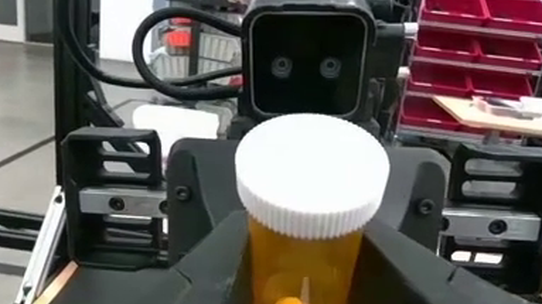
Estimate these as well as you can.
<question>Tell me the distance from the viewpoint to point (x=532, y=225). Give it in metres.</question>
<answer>0.174 metres.</answer>
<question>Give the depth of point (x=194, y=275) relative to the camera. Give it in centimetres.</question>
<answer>Around 7.1 centimetres.</answer>
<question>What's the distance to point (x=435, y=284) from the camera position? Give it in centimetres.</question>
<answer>About 6.9 centimetres.</answer>
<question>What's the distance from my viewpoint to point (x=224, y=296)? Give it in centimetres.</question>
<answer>Somewhere near 6.5 centimetres.</answer>
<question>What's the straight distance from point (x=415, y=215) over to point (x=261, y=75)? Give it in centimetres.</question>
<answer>~7.7 centimetres</answer>
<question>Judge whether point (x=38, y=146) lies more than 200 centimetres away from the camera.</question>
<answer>yes</answer>
